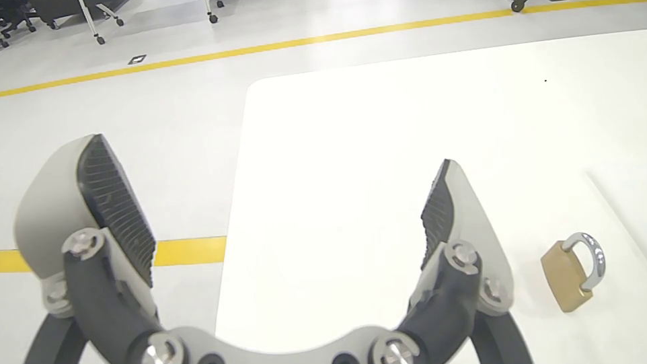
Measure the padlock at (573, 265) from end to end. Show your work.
Real size ≈ 4.4 cm
Opposite edges: (561, 240), (590, 298)
Size in the image = √((590 − 561)² + (298 − 240)²) = 65 px
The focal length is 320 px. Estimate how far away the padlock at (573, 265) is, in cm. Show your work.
Distance from the camera = focal length × real size / size in the image = 320 × 4.4 / 65 = 21.7 cm
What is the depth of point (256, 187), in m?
0.370
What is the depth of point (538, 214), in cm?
29.2
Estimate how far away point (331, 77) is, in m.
0.496
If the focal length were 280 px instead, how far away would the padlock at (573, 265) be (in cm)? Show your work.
Distance from the camera = focal length × real size / size in the image = 280 × 4.4 / 65 = 19.0 cm
